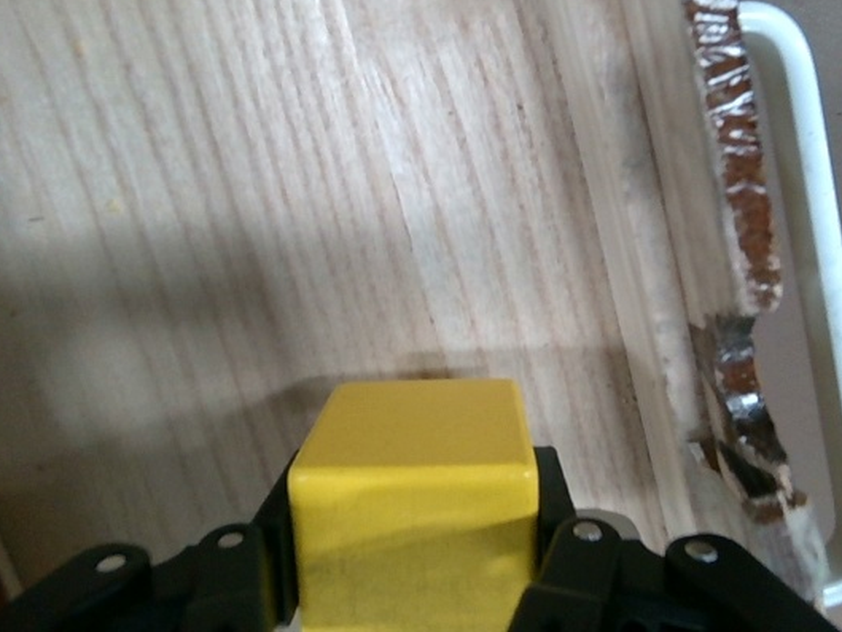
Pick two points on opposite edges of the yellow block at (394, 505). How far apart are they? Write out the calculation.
Physical size ≈ 4.7 cm
Opposite edges: (292, 505), (537, 505)
Size in pixels = 537 - 292 = 245 px
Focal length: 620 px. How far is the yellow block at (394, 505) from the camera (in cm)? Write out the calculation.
Distance from the camera = focal length × physical size / size in pixels = 620 × 4.7 / 245 = 11.9 cm
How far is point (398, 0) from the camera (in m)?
0.16
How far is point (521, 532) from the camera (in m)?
0.12
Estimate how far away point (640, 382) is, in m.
0.17
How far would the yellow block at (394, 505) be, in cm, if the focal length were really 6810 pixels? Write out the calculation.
Distance from the camera = focal length × physical size / size in pixels = 6810 × 4.7 / 245 = 130.6 cm
